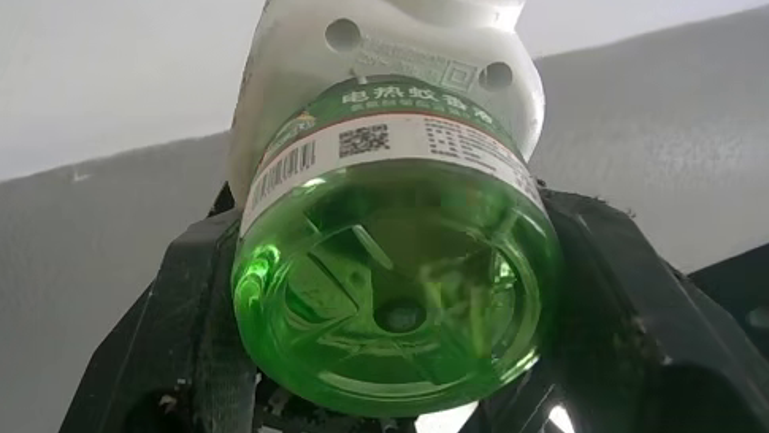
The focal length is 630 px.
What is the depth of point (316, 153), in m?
0.076
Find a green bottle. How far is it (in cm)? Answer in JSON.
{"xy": [397, 267], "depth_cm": 7.6}
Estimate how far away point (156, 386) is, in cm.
6.2
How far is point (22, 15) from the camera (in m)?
0.364
